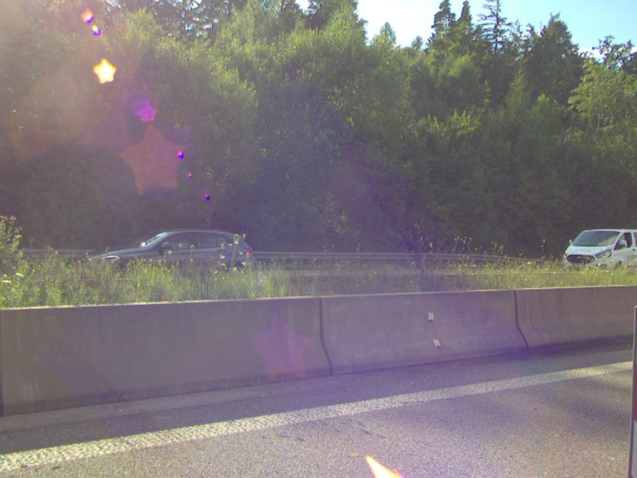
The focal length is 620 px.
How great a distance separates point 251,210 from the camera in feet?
113

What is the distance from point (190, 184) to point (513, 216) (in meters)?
24.1

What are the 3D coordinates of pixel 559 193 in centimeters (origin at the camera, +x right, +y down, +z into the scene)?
(1749, -322, 4850)

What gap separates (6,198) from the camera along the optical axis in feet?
80.3

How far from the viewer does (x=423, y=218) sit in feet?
129

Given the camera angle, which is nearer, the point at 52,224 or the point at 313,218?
the point at 52,224

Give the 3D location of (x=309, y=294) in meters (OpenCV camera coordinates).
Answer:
(-0.12, 0.62, 7.19)

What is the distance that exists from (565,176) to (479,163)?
30.0ft

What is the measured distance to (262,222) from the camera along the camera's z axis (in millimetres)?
33154

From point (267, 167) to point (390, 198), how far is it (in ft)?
25.7

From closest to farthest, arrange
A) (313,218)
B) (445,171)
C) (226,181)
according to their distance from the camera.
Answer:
(226,181) → (313,218) → (445,171)

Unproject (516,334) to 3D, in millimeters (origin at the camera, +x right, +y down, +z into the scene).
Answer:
(2744, 1285, 9198)

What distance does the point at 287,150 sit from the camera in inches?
1345

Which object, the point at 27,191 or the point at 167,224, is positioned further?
the point at 167,224

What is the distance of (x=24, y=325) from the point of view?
5.13 m

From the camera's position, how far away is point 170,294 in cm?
638

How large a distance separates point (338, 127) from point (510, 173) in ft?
55.1

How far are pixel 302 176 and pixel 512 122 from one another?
2060 cm

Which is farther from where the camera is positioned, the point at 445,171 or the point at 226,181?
the point at 445,171

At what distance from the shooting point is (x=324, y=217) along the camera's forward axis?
35.1 meters

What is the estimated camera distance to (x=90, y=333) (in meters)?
5.52

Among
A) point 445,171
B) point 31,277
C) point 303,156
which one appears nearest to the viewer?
point 31,277

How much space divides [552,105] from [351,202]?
2499 cm
